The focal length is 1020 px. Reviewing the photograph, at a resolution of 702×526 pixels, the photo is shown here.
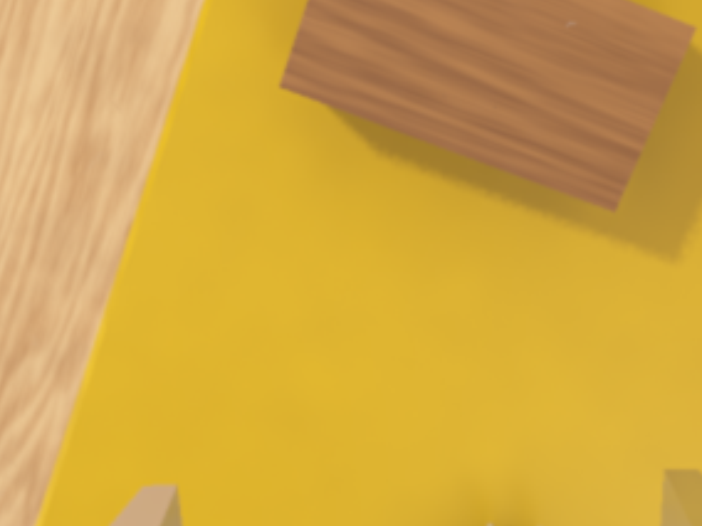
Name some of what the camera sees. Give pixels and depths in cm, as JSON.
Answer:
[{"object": "block", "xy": [483, 53], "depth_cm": 20.8}]

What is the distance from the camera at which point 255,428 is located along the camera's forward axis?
0.858 ft

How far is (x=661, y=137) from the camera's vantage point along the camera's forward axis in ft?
0.771

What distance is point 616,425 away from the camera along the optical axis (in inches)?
10.08

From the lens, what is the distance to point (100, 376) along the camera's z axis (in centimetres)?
26.0

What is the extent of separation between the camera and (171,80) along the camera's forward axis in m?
0.941

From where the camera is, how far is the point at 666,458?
25.8cm

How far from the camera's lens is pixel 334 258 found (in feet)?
0.812

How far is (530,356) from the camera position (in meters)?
0.252
